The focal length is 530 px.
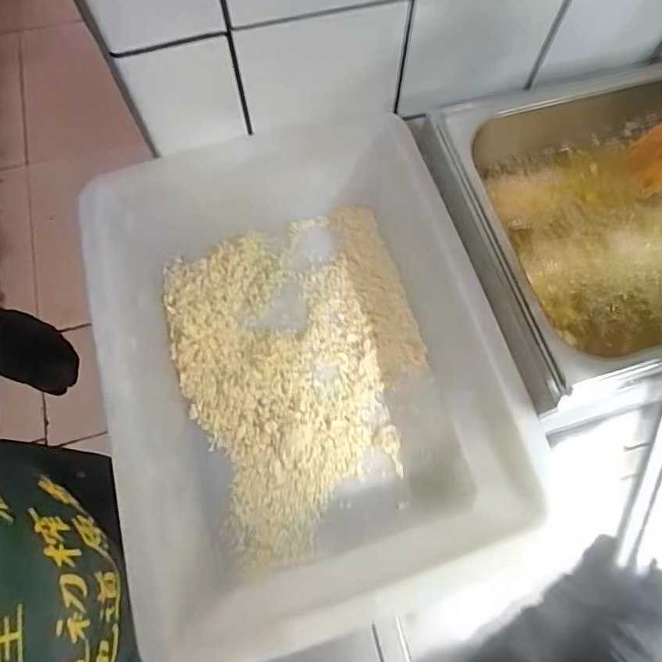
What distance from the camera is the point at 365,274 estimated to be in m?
0.61

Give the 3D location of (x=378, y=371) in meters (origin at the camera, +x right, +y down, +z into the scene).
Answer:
(0.051, 0.043, 0.574)

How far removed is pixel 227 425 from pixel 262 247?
214mm

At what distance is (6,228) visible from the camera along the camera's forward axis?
7.098 ft

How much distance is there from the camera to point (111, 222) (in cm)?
52.2

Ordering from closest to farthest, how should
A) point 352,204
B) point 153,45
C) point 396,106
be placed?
point 153,45
point 396,106
point 352,204

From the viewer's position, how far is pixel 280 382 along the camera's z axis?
56.4 centimetres

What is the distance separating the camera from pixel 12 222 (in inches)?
86.59

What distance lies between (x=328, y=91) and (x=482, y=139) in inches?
8.59

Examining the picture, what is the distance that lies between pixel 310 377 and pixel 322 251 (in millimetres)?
154

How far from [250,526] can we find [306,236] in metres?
0.32

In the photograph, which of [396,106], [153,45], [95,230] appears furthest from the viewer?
[396,106]

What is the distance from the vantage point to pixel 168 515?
0.45 metres

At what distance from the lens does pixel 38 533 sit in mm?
345

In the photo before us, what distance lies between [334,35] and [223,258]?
0.908 ft

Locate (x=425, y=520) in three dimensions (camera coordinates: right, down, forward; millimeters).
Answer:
(91, 182, 526)

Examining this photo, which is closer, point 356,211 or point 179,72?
point 179,72

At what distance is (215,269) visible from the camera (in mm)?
617

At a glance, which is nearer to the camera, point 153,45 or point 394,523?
point 153,45

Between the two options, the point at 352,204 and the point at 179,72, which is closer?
the point at 179,72

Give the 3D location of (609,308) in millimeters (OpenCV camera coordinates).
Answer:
(276, -23, 516)

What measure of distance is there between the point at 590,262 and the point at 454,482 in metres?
0.26

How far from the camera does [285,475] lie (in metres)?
0.54
